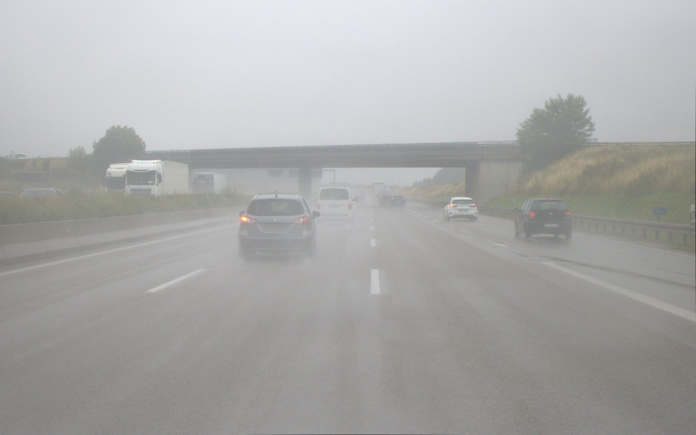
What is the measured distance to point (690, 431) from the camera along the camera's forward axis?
26.2 ft

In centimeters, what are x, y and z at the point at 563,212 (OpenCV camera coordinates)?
(740, -3, 4231)

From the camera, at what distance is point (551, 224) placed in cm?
4227

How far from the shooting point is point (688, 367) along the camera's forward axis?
36.0 feet

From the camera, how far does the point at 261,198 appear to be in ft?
88.6

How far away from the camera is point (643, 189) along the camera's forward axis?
6880 cm

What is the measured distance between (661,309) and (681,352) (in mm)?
4392

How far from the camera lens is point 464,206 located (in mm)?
73451

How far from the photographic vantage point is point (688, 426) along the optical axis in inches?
320

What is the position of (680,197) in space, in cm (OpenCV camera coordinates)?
(1593, -74, 5916)

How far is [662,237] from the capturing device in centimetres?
4576

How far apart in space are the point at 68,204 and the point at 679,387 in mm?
26835

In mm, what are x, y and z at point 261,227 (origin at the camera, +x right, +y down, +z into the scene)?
(-1823, 306, 26936)

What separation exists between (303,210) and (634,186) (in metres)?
50.0

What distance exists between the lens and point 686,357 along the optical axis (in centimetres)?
1148
